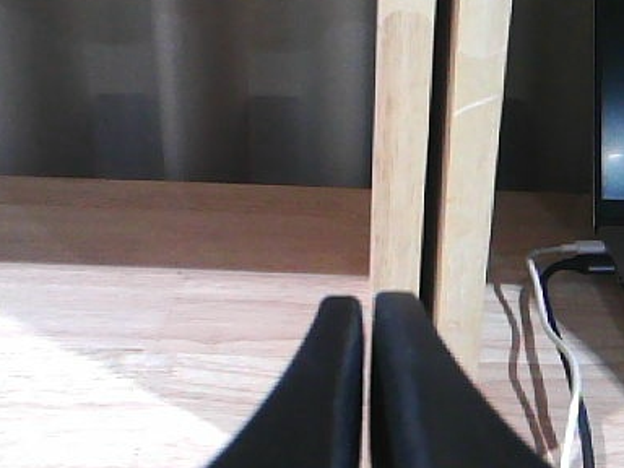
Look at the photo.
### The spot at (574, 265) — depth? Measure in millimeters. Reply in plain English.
About 469 mm.

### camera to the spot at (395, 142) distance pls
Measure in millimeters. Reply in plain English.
Roughly 253 mm.

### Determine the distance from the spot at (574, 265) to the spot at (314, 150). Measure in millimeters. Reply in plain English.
roughly 250 mm

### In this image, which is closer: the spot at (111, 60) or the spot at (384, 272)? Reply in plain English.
Closer: the spot at (384, 272)

